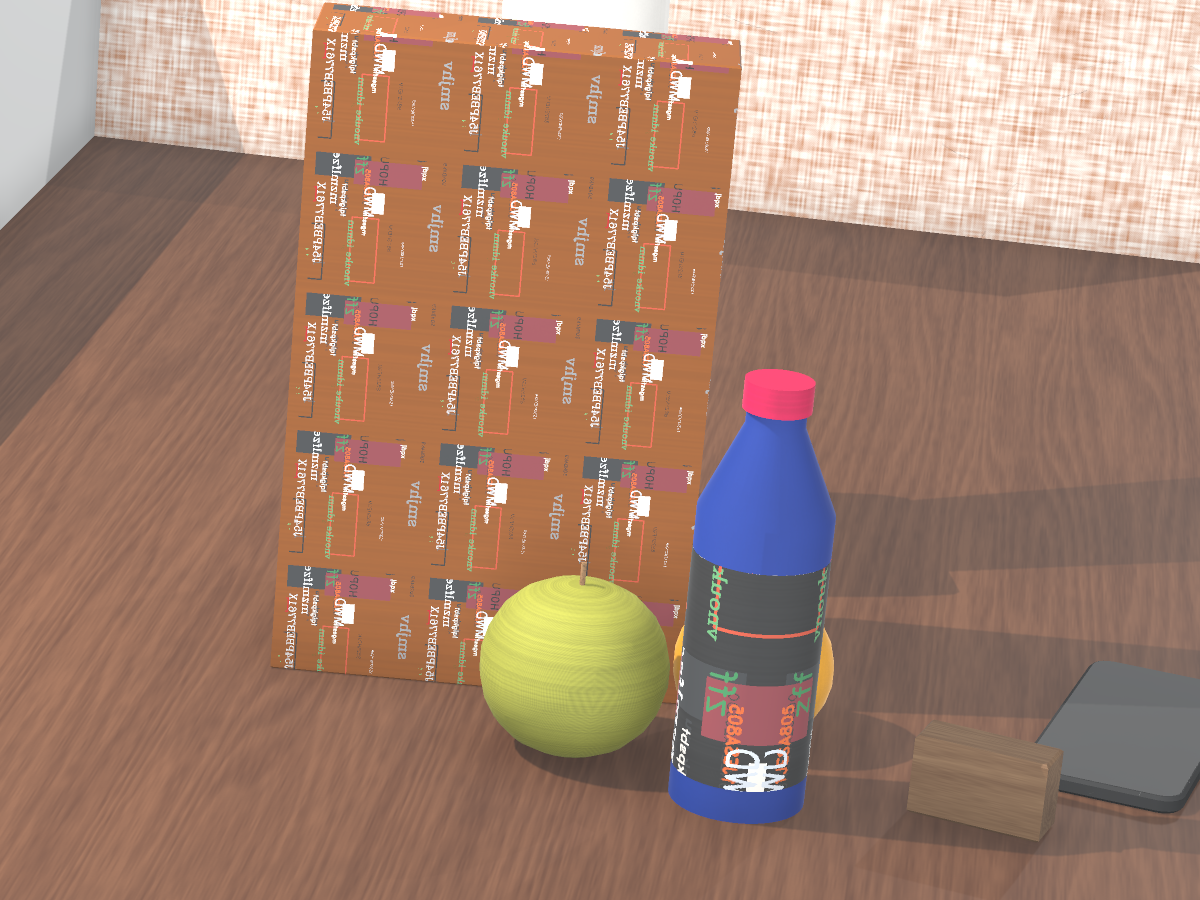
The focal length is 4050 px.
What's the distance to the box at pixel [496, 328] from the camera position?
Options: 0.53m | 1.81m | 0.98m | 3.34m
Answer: 1.81m
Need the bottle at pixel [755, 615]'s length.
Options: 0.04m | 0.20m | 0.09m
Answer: 0.20m
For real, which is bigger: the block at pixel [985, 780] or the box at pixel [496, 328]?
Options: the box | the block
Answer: the box
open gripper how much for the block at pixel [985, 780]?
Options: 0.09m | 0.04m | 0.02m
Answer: 0.04m
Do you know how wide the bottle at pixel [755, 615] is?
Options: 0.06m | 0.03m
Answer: 0.06m
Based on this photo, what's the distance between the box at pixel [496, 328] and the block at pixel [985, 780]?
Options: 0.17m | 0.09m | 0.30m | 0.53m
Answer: 0.30m
